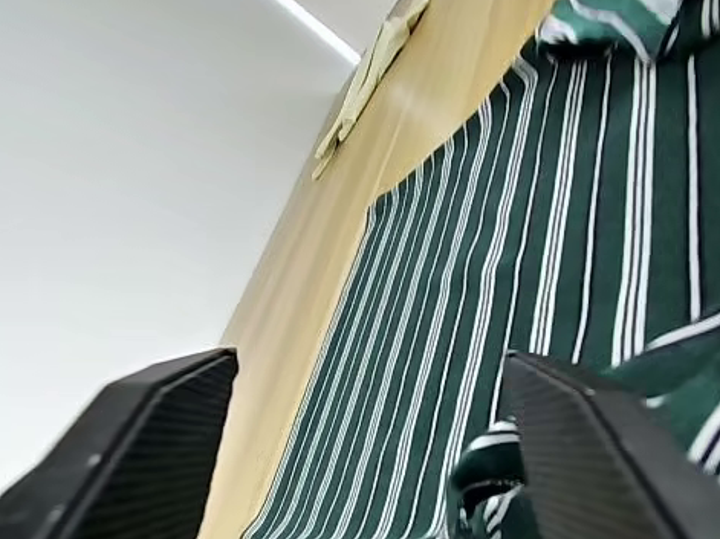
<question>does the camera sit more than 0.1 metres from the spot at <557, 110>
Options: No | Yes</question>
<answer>Yes</answer>
